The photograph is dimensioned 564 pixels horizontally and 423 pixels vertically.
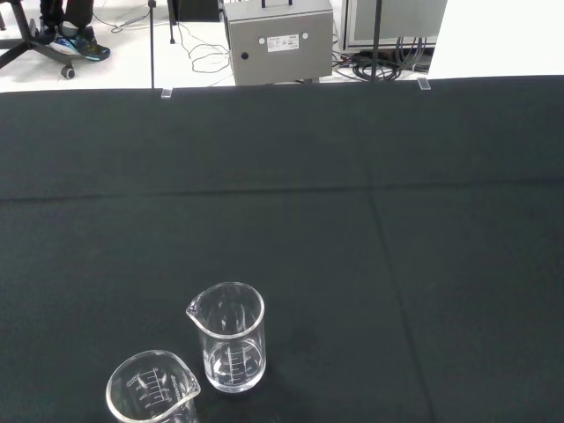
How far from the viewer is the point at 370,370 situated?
0.570 metres

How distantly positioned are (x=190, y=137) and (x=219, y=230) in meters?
0.250

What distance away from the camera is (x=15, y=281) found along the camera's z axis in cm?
66.8

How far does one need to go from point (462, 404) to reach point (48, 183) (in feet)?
2.121

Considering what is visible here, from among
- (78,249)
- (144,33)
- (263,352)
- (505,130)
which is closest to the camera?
(263,352)

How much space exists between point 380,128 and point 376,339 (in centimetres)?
45.1

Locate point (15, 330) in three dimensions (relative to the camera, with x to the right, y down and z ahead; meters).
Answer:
(-0.302, 0.133, 0.611)

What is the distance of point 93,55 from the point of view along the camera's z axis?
2.833 metres

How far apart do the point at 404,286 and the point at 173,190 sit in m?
0.367

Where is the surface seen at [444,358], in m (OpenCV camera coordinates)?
(0.172, 0.157, 0.582)

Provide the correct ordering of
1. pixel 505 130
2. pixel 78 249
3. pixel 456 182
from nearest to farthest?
pixel 78 249 → pixel 456 182 → pixel 505 130

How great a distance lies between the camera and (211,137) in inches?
36.16

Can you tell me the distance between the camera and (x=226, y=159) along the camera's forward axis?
870 millimetres

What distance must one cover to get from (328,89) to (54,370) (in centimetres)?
70.9

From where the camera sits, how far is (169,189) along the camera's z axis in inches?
31.81

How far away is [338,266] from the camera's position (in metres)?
0.685

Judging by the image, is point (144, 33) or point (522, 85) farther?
point (144, 33)

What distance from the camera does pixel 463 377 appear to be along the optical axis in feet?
1.850

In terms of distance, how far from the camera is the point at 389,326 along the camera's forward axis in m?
0.614

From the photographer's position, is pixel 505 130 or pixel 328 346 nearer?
pixel 328 346

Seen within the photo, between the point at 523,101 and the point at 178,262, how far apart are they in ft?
2.342

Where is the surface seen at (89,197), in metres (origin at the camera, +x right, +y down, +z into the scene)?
(-0.286, -0.021, 0.793)

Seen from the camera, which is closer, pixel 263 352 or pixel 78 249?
pixel 263 352
